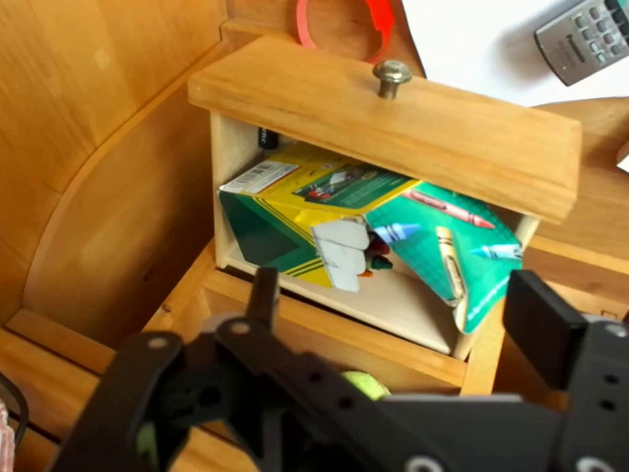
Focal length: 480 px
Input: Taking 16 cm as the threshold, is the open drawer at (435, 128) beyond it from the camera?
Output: yep
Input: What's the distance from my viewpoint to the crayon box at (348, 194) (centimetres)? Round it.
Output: 26 cm from the camera.
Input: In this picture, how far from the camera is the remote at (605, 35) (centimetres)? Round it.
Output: Somewhere near 33 cm.
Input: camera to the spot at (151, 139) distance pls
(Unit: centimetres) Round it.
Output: Its depth is about 41 cm.
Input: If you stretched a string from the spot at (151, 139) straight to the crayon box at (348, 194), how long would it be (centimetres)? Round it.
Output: Just about 23 cm.
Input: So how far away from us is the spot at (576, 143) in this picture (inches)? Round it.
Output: Its depth is about 10 in.
